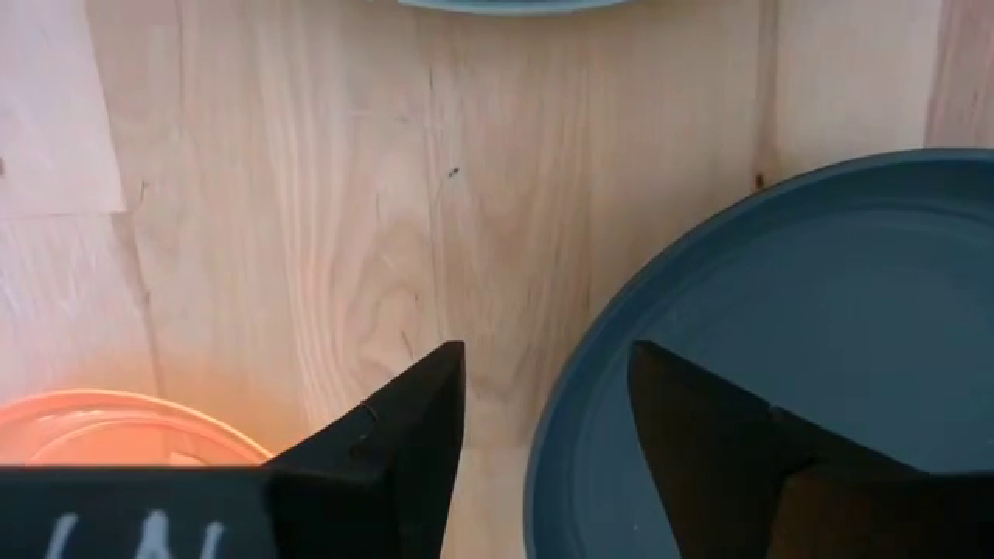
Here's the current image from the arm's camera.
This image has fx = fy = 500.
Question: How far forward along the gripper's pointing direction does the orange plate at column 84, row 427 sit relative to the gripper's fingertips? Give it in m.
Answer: Along the tool axis, the orange plate at column 84, row 427 sits beyond the tool tip by 0.046 meters.

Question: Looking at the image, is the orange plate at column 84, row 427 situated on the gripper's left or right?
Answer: For alignment with the orange plate at column 84, row 427, the direction of travel is left.

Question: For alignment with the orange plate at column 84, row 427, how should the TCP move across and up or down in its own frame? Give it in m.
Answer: Aligning the claw with the orange plate at column 84, row 427 in the gripper's frame takes 0.153 meters left and 0.049 meters down.

